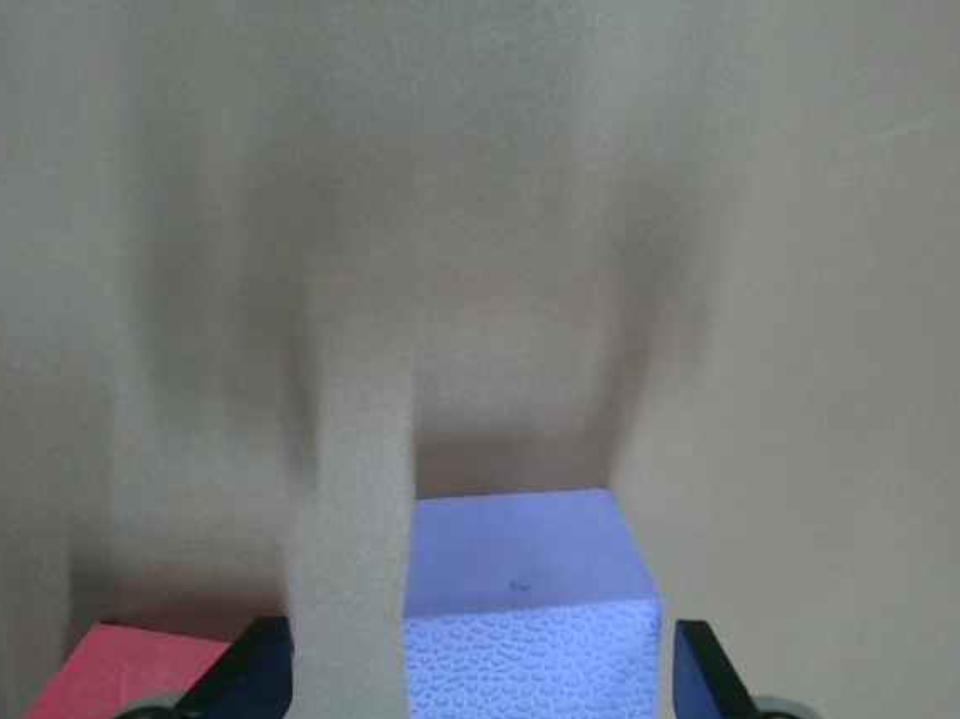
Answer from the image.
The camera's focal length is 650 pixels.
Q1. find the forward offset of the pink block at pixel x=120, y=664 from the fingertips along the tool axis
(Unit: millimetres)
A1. Approximately 18 millimetres.

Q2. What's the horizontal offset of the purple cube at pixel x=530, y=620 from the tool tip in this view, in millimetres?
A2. Close to 12 millimetres right.

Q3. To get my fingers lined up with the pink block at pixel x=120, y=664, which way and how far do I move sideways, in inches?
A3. It's 4.1 inches left.

